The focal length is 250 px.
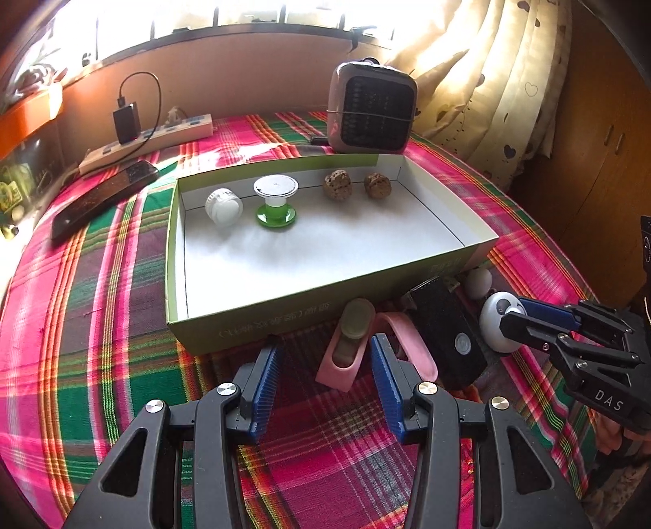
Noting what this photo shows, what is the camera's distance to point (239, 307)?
0.106m

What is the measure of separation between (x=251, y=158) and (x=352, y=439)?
30.0 cm

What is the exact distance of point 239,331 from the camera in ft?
0.394

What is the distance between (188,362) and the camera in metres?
0.120

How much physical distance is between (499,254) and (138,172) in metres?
0.429

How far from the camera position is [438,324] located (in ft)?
0.408

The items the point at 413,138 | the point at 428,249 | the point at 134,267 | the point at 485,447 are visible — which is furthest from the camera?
the point at 413,138

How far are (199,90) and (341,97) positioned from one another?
34.7cm

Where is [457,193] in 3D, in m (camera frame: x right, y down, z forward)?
(0.181, -0.114, 0.295)

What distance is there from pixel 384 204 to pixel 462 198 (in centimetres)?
13.6

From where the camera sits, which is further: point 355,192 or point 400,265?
point 355,192

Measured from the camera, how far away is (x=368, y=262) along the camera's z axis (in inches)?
7.20

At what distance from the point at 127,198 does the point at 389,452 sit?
1.076ft

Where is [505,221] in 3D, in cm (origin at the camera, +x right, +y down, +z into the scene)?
(24.7, -7.5, 27.3)

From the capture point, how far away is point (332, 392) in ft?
0.399

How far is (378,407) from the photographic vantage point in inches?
4.66

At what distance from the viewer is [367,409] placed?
4.62 inches

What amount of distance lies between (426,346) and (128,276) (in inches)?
8.14

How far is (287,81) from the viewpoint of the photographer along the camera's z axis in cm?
42.1

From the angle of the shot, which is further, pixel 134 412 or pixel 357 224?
pixel 357 224

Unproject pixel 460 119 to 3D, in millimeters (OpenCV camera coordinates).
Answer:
(409, -473, 568)

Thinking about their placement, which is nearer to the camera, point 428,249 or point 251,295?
point 251,295

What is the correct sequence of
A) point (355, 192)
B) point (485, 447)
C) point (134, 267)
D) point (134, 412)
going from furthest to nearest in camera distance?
1. point (355, 192)
2. point (134, 267)
3. point (134, 412)
4. point (485, 447)
